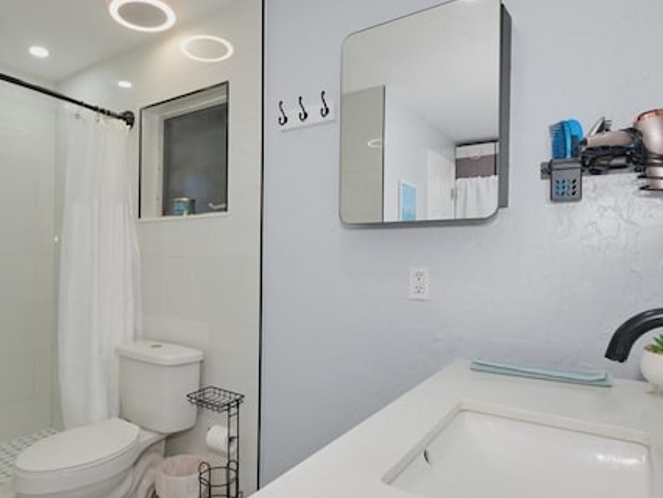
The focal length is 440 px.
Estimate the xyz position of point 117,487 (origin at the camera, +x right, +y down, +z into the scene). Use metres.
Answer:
(-0.89, 0.99, 1.70)

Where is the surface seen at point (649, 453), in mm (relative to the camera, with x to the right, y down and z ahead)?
(516, 336, 751)

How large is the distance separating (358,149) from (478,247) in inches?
21.3

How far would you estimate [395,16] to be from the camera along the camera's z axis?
161cm

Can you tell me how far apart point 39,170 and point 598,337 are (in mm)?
3010

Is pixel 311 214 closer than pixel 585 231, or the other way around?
pixel 585 231

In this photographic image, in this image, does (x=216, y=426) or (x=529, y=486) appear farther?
(x=216, y=426)

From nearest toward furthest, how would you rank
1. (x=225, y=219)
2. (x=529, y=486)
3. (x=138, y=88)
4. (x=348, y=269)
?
(x=529, y=486)
(x=348, y=269)
(x=225, y=219)
(x=138, y=88)

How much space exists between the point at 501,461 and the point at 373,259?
850 mm

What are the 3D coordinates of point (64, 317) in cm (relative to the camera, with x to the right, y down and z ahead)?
(-132, 34, 202)

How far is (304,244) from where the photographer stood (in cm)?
175

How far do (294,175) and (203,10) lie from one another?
98 cm

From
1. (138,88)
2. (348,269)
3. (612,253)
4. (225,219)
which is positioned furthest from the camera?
(138,88)

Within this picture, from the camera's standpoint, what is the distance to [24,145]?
2.54 meters

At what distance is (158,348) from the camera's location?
2.01 meters

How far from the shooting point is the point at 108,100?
248 cm

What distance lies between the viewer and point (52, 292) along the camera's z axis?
2623 millimetres

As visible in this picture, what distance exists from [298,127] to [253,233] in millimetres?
484

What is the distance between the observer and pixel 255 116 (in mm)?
1915

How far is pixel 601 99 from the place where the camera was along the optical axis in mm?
1283

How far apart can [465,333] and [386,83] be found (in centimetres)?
88

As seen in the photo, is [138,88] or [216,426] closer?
[216,426]

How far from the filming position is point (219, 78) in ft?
6.73
